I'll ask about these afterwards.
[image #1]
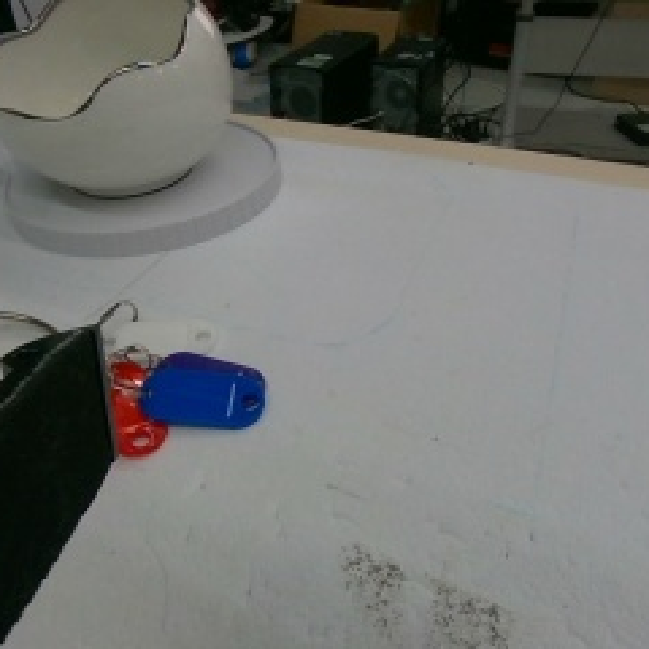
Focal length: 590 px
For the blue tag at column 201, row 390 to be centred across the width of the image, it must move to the right.
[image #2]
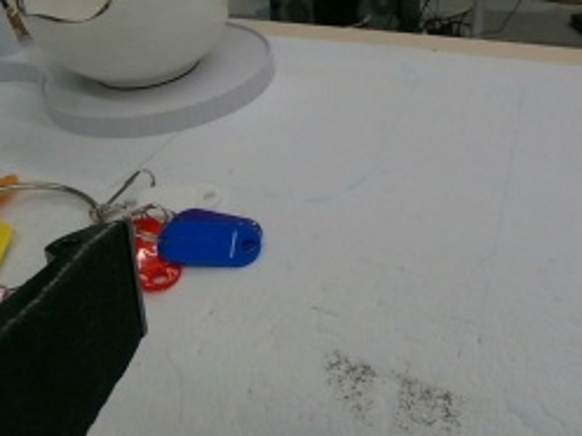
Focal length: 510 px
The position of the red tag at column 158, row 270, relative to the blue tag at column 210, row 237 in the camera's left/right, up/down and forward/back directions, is 2.2 cm left, 1.5 cm down and 0.3 cm back.
